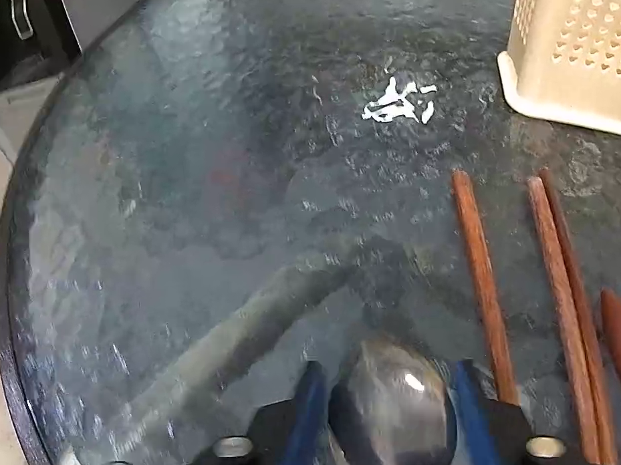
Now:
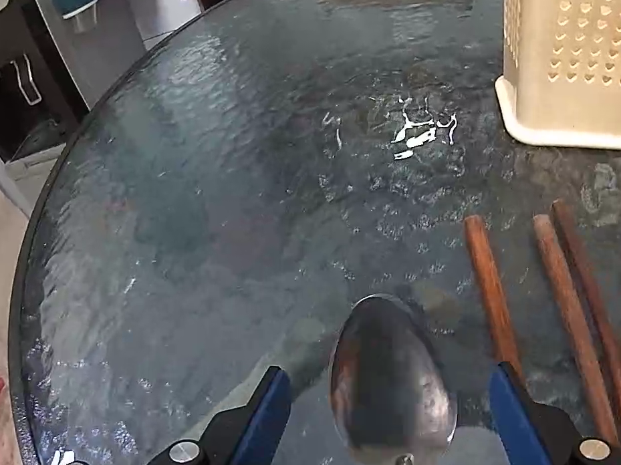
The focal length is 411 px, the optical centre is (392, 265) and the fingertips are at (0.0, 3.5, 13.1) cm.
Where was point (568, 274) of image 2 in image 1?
[554, 233]
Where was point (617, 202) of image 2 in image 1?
[601, 178]
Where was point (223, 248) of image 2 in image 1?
[215, 188]
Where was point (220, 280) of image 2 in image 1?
[211, 218]
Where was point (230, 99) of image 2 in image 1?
[238, 43]
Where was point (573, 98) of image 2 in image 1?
[573, 80]
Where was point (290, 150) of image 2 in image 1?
[295, 96]
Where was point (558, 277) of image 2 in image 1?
[545, 235]
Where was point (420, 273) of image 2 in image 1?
[413, 219]
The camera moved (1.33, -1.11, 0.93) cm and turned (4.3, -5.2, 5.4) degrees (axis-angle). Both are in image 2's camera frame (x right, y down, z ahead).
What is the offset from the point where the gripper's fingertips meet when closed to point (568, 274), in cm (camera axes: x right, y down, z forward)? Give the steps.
Match in image 1: (554, 233)
Lens distortion: too large to triangulate
Depth by eye ~ 13.9 cm
Right of the camera ~ 6.4 cm
Down from the camera ~ 0.3 cm
Offset = (right, down, depth) - fingertips = (6.4, 0.3, 13.9) - (0.0, 3.5, 13.1) = (6.4, -3.2, 0.8) cm
Between the fingers? no
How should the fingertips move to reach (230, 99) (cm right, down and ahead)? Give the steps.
Match in image 1: (238, 43)
Lens distortion: too large to triangulate
Depth by eye ~ 24.2 cm
Right of the camera ~ -10.7 cm
Down from the camera ~ -11.0 cm
Offset = (right, down, depth) - fingertips = (-10.7, -11.0, 24.2) - (0.0, 3.5, 13.1) = (-10.7, -14.5, 11.1) cm
Between the fingers? no
